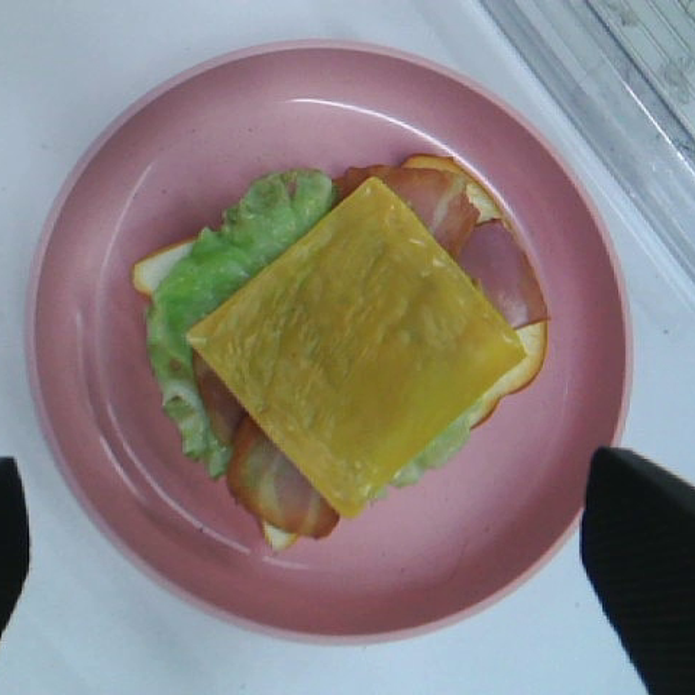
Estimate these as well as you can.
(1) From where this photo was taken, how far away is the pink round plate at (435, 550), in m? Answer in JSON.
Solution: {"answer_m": 0.261}
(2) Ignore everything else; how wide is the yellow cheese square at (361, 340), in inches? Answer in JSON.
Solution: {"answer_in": 3.2}
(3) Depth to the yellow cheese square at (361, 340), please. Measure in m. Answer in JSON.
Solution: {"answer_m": 0.229}
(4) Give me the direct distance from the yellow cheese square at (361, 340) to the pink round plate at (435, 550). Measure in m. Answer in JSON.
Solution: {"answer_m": 0.089}
